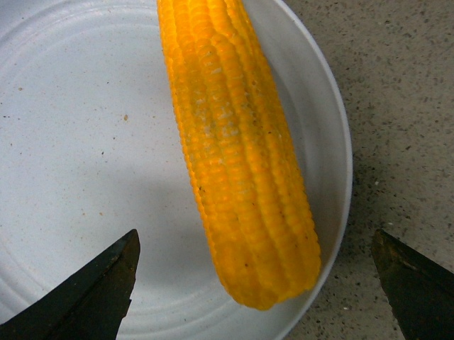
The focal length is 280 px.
hmm, the plate @ [93, 169]... left of my hand or right?
A: left
B: right
Answer:
A: left
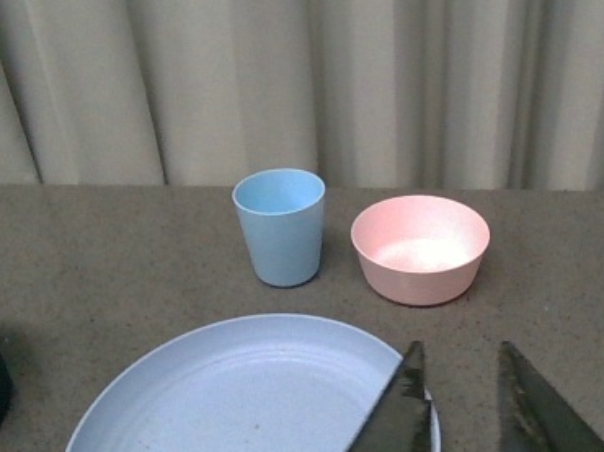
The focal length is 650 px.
hmm, the plate @ [208, 449]... left of my hand or right?
A: left
B: right
Answer:
A: left
